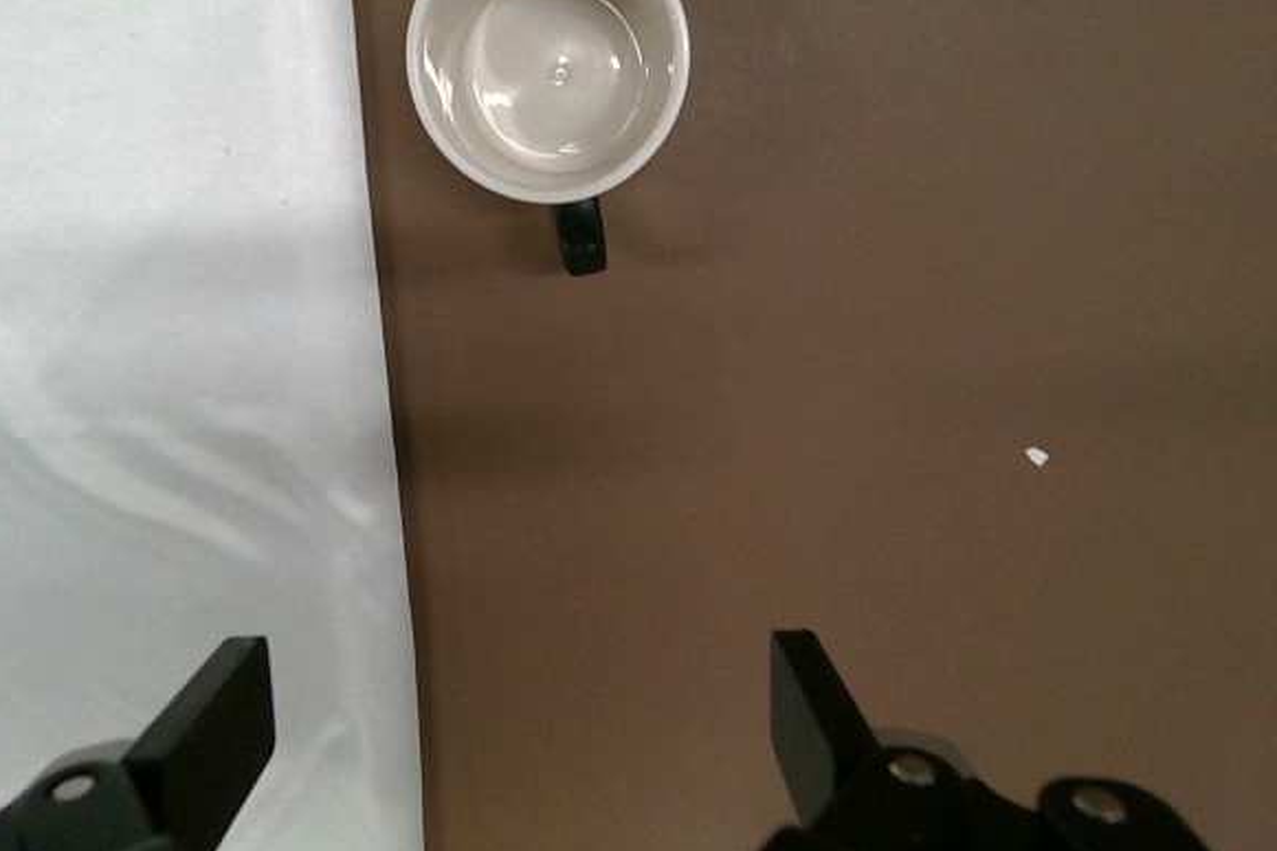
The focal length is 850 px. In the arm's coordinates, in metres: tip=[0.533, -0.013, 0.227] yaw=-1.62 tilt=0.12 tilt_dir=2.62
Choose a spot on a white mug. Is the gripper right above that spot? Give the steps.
White mug: pixel (548, 56)
Spot straight below the gripper: (576, 353)
Error right in the image ≈ -0.011 m
Error up in the image ≈ 0.131 m
Image right, in the arm's axes = (cos(yaw), sin(yaw)) = (cos(-1.62), sin(-1.62)) = (-0.049, -0.999)
Image up, in the arm's axes = (-sin(yaw), cos(yaw)) = (0.999, -0.049)
Move = error right × image right + error up × image up = -0.011 × (-0.049, -0.999) + 0.131 × (0.999, -0.049) = (0.131, 0.005) m
New position = tip + move = (0.533, -0.013) + (0.131, 0.005) = (0.664, -0.008) m
Length of the move = √(0.131² + 0.005²) = 0.131 m
Lined up (within 0.02 m)? 0.131 ≥ 0.02, so no
